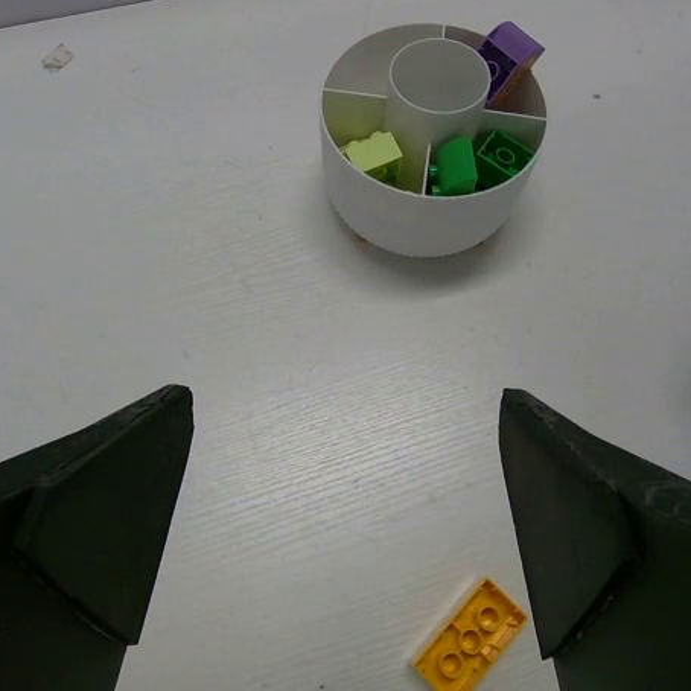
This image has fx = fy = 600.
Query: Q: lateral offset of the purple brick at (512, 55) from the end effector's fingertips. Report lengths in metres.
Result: Right: 0.099 metres.
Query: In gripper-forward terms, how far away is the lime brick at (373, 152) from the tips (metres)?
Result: Approximately 0.239 metres.
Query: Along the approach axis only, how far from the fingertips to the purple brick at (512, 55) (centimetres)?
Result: Approximately 30.1 centimetres.
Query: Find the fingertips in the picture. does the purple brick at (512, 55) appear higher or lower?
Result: Higher.
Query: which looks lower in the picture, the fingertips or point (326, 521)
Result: Point (326, 521).
